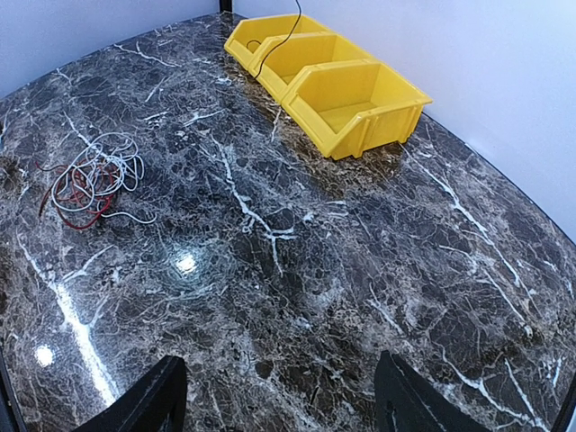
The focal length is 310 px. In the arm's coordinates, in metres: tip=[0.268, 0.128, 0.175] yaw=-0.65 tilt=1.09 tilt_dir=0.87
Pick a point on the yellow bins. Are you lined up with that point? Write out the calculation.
Yellow bins: pixel (326, 76)
Where the gripper would land if lowered straight down: (264, 397)
Offset right in the image ≈ 0.073 m
Offset up in the image ≈ 0.386 m
Image right, in the arm's axes = (cos(yaw), sin(yaw)) = (cos(-0.65), sin(-0.65)) = (0.796, -0.605)
Image up, in the arm's axes = (-sin(yaw), cos(yaw)) = (0.605, 0.796)
Move = offset right × image right + offset up × image up = 0.073 × (0.796, -0.605) + 0.386 × (0.605, 0.796) = (0.292, 0.263) m
Target = tip + move = (0.268, 0.128) + (0.292, 0.263) = (0.560, 0.391) m
Length of the move = √(0.292² + 0.263²) = 0.393 m
Lined up (within 0.02 m)? 0.393 ≥ 0.02, so no
